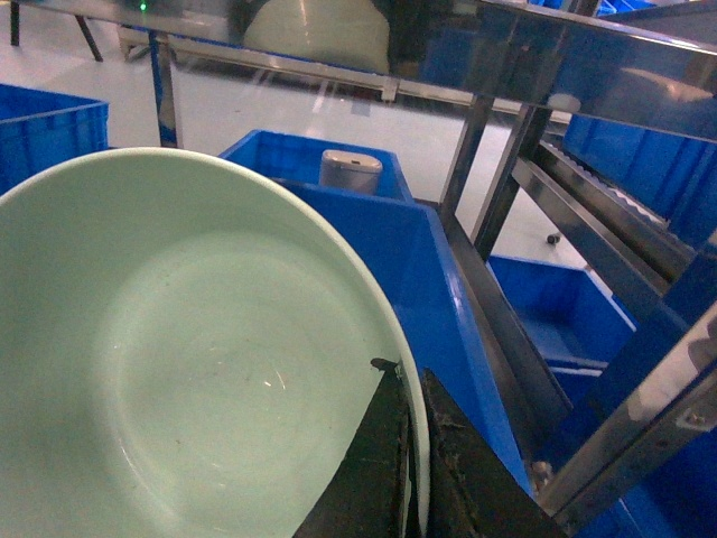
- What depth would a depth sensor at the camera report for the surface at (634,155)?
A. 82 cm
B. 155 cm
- A.
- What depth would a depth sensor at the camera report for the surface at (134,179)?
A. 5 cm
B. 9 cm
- B.
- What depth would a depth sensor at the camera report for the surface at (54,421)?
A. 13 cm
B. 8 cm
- A.
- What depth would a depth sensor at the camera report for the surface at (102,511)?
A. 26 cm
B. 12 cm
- B.
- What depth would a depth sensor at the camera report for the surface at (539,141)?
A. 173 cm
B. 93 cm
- B.
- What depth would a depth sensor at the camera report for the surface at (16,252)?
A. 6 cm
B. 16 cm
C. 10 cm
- C.
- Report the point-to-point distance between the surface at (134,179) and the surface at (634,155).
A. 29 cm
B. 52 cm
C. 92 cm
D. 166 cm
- C.
